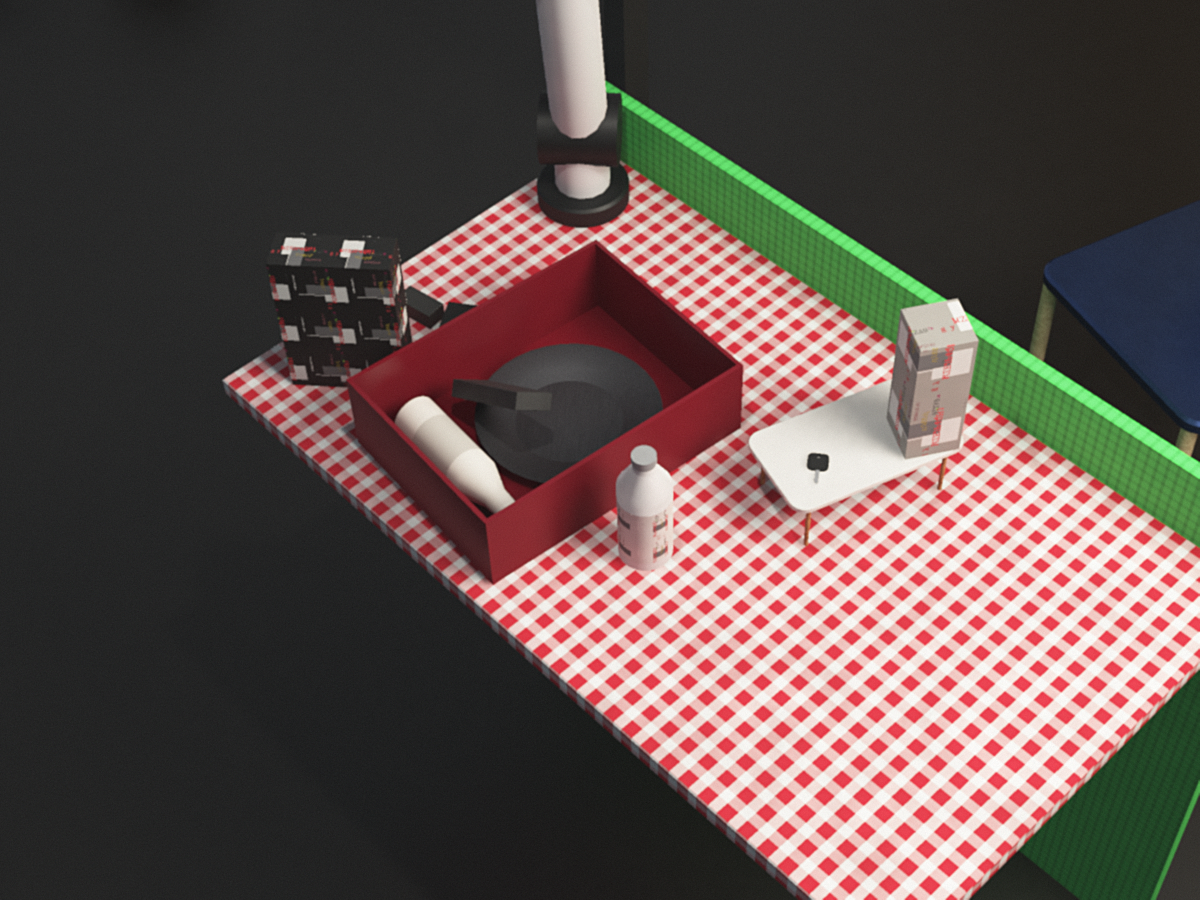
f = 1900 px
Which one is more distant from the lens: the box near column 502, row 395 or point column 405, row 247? point column 405, row 247
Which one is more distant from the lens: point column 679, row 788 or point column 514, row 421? point column 514, row 421
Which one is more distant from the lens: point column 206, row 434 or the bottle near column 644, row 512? point column 206, row 434
